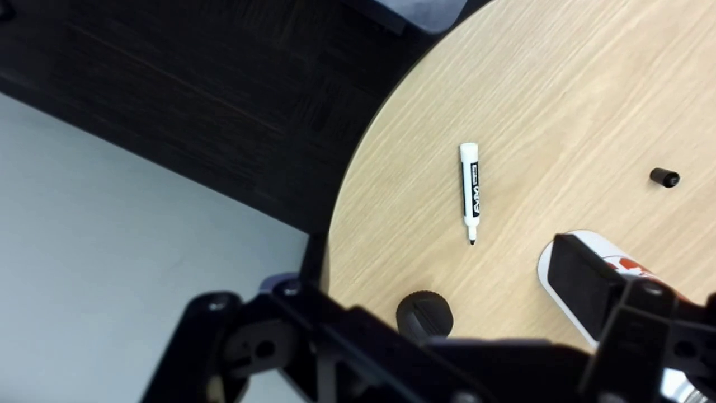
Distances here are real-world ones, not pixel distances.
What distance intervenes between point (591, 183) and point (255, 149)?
92.2cm

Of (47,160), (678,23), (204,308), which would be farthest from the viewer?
(47,160)

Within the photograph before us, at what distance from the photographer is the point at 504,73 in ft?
1.40

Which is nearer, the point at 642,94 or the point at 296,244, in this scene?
the point at 642,94

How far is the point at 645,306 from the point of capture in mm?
106

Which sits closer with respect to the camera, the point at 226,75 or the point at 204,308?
the point at 204,308

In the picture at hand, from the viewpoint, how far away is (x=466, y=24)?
0.41 m

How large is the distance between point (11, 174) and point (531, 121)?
89.4 centimetres

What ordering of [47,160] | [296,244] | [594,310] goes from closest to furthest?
[594,310], [47,160], [296,244]

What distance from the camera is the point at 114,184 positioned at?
2.975 ft

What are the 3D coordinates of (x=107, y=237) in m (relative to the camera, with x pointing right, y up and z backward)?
(-0.458, -0.061, -0.739)

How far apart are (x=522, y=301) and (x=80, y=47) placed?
1.22 meters

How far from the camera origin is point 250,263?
893 mm

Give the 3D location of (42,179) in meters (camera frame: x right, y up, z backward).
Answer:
(-0.618, 0.046, -0.796)

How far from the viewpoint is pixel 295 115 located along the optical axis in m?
1.16

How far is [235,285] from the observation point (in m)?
0.79

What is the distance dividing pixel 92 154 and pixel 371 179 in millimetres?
843

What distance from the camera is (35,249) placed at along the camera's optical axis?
63.2cm

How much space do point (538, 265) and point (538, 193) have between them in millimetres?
91

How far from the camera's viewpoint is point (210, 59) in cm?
110.0

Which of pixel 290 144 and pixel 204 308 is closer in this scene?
pixel 204 308

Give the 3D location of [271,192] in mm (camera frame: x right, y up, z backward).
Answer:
(-268, 31, -1223)

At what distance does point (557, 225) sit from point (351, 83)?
78.3 centimetres
